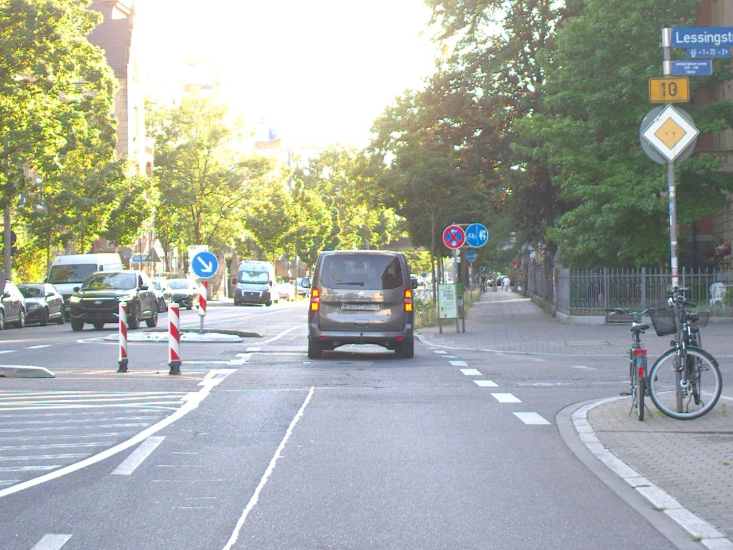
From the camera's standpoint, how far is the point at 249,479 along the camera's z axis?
13374 mm

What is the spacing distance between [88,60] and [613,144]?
1538 centimetres

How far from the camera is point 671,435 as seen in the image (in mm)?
16821

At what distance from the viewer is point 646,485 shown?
13346 millimetres

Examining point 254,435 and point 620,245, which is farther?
point 620,245

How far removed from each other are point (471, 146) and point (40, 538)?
2345 inches

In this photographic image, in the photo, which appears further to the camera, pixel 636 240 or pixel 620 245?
pixel 636 240

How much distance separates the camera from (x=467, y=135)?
67106 mm

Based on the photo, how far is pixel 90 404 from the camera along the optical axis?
66.6 feet

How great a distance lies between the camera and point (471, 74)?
214ft

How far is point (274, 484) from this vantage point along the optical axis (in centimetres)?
1302

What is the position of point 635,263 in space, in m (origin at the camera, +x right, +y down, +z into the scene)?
(7.77, -0.32, 54.32)

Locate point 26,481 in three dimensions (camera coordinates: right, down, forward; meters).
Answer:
(-2.36, 1.42, 13.04)

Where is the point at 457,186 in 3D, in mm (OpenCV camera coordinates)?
(2952, -2851, 61128)

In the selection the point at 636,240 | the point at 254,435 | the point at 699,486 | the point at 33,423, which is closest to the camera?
the point at 699,486

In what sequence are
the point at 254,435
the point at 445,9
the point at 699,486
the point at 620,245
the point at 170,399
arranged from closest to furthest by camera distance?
the point at 699,486, the point at 254,435, the point at 170,399, the point at 620,245, the point at 445,9

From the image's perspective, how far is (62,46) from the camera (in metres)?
51.7

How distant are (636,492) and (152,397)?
9.45m

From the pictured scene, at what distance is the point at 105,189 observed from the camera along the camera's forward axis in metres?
73.2

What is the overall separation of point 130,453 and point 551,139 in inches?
1804

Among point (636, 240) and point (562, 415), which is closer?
point (562, 415)

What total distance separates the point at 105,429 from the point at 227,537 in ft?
23.1

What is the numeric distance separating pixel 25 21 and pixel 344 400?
106 feet
